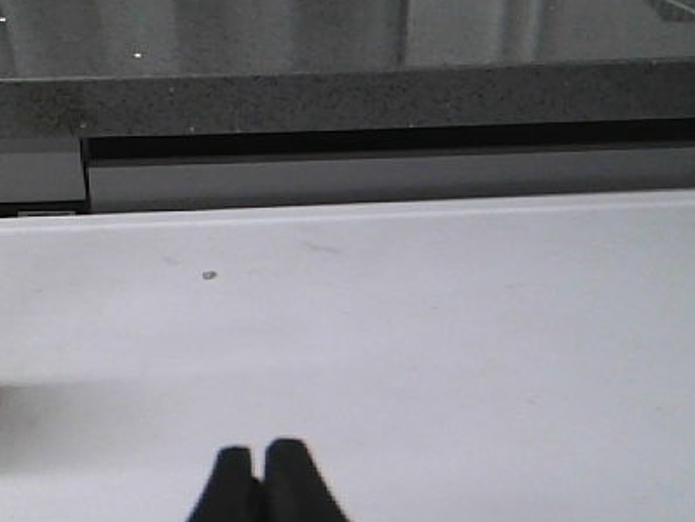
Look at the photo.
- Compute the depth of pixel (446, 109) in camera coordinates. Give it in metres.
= 0.566
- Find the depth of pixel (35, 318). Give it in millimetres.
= 461
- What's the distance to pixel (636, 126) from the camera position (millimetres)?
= 624
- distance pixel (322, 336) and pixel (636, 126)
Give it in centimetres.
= 30.1
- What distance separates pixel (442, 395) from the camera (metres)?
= 0.413
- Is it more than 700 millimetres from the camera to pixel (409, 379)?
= No
